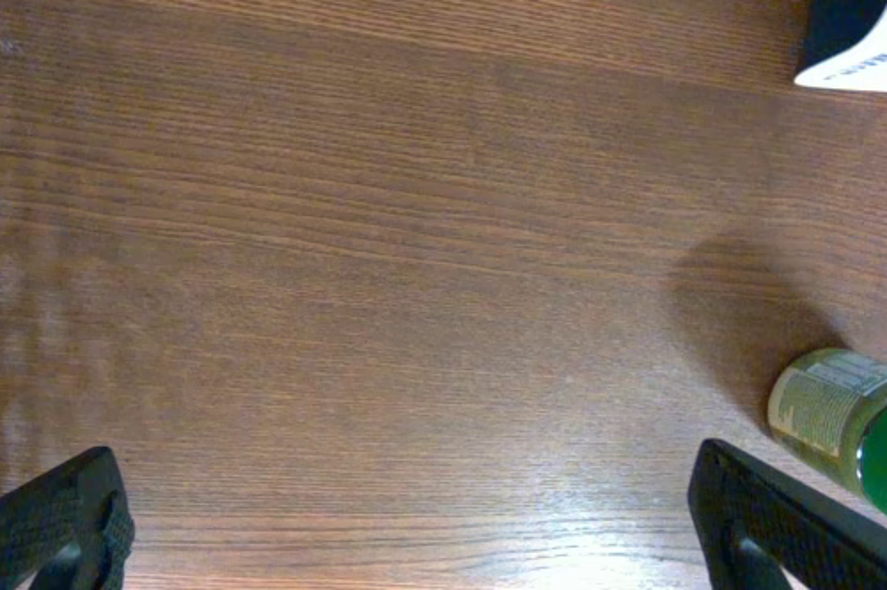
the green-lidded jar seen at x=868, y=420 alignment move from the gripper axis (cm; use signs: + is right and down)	[20.9, 10.3]
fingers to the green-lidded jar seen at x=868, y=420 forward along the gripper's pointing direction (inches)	5.3
